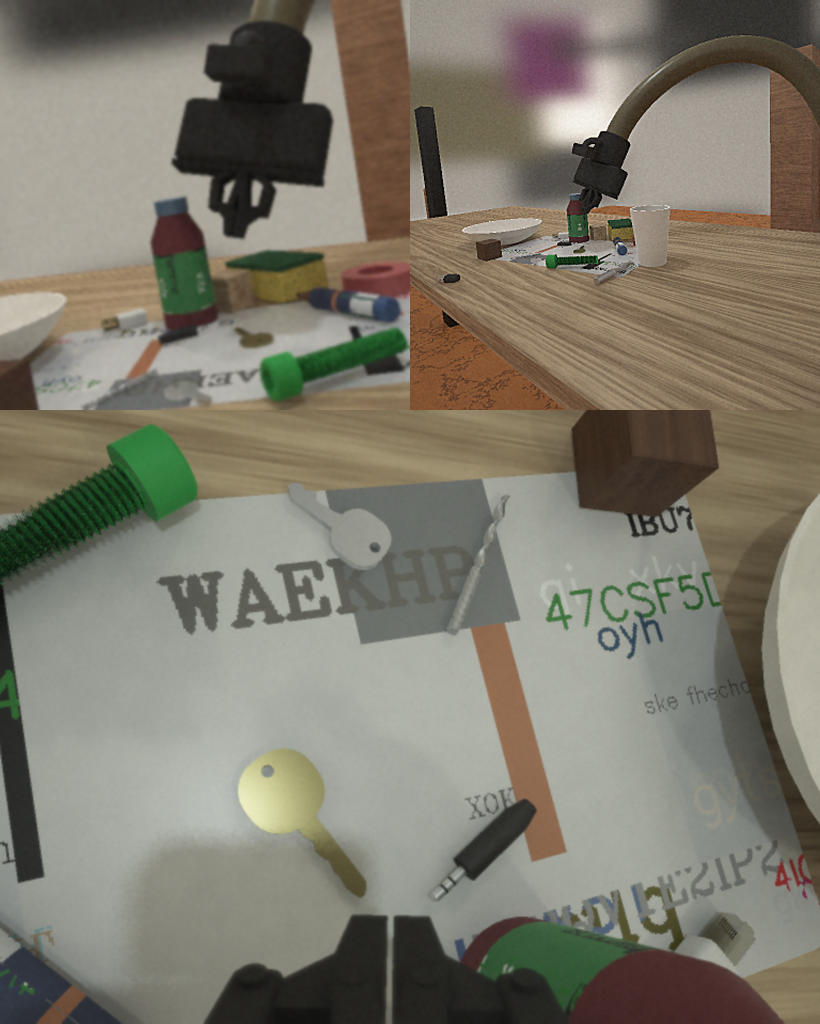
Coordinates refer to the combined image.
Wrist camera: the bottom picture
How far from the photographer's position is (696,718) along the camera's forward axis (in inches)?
9.40

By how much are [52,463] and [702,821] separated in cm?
26.0

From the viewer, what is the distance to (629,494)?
236 mm

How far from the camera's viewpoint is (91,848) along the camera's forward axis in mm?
172

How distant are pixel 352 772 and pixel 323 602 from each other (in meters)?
0.06

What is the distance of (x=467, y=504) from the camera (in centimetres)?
23.0

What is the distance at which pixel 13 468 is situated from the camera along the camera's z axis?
0.19m

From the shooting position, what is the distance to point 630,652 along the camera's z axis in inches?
9.32

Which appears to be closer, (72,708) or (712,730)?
(72,708)

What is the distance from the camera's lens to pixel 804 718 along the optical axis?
248mm

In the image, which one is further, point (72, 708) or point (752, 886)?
point (752, 886)

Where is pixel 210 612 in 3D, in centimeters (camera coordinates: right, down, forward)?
(-6.5, -3.4, 19.6)

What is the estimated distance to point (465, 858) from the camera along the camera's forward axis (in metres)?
0.19

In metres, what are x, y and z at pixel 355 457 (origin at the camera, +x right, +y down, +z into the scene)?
(-0.020, -0.097, 0.222)

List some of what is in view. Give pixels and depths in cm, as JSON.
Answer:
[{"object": "plug", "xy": [488, 845], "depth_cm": 19.5}, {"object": "bolt", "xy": [58, 523], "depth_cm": 17.2}, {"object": "key", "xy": [294, 807], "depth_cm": 18.7}, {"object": "block", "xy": [640, 458], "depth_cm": 21.3}]

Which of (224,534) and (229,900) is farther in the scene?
(224,534)

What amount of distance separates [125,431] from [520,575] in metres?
0.15

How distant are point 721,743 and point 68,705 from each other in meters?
0.23
